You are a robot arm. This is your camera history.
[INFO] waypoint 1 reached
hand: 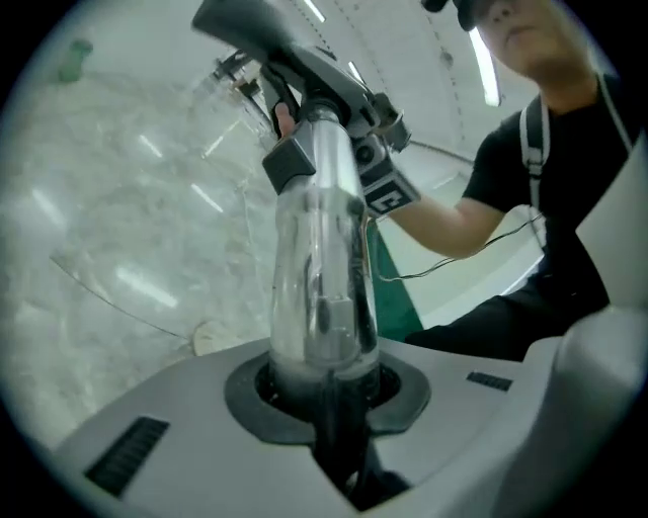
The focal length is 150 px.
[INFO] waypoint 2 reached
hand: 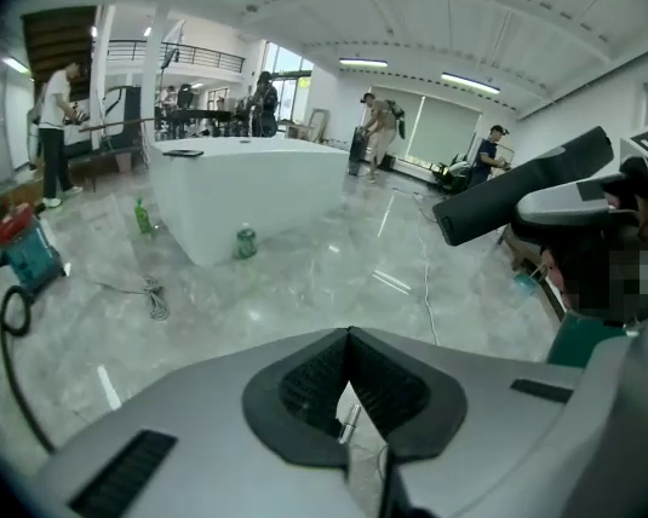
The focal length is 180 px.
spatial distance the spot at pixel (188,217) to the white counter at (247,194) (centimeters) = 31.7
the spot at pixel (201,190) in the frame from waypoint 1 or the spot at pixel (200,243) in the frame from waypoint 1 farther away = spot at pixel (201,190) in the frame from waypoint 1
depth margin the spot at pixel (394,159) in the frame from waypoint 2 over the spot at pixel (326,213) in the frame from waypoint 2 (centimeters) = 287.7
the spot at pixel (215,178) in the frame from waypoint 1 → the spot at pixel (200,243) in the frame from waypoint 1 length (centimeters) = 42.2
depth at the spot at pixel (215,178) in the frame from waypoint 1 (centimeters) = 63.9
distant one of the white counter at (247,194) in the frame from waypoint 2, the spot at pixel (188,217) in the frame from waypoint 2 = white counter at (247,194) in the frame from waypoint 2
